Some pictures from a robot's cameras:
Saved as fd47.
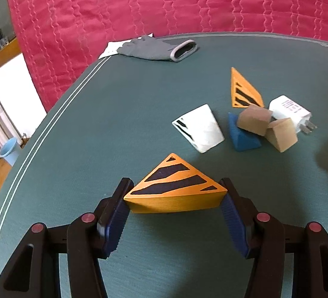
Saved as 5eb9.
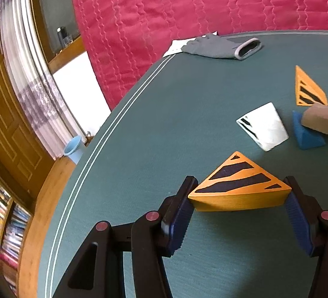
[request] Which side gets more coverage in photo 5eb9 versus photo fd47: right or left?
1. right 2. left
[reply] 2.
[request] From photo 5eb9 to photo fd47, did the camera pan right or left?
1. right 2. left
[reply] 1.
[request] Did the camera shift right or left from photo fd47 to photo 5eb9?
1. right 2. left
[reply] 2.
